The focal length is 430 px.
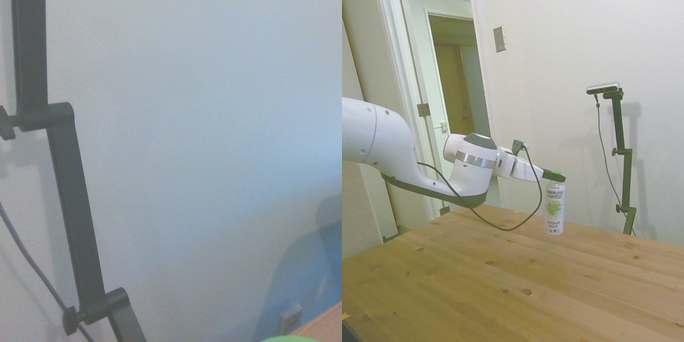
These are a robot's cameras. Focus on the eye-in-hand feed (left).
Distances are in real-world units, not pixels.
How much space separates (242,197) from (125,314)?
39.7 centimetres

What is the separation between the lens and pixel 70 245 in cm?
47.9

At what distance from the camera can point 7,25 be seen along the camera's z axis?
49.1 centimetres

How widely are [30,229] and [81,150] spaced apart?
0.126 m

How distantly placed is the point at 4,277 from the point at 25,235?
0.210ft

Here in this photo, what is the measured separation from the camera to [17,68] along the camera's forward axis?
42.5 cm

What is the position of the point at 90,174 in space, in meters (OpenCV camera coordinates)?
(-0.113, 0.005, 0.613)

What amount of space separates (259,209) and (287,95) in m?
0.235

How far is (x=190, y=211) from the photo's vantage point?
29.80 inches

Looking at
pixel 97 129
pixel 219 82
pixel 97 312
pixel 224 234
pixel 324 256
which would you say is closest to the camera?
pixel 97 312

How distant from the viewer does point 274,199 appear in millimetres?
896

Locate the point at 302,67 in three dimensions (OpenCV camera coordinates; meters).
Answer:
(0.246, -0.193, 0.801)

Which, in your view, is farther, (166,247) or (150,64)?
(166,247)

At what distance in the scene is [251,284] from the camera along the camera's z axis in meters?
0.954

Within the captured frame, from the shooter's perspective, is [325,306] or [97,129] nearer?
[97,129]

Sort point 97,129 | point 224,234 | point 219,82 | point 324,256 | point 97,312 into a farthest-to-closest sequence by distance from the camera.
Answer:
point 324,256 → point 224,234 → point 219,82 → point 97,129 → point 97,312

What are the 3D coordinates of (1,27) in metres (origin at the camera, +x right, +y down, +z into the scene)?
(-0.185, -0.157, 0.488)

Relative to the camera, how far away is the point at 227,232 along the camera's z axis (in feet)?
2.756

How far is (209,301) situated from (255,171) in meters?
0.287

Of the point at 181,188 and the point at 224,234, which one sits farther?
the point at 224,234

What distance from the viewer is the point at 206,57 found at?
2.164ft

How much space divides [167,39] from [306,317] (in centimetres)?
89.3

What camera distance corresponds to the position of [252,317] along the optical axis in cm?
100.3
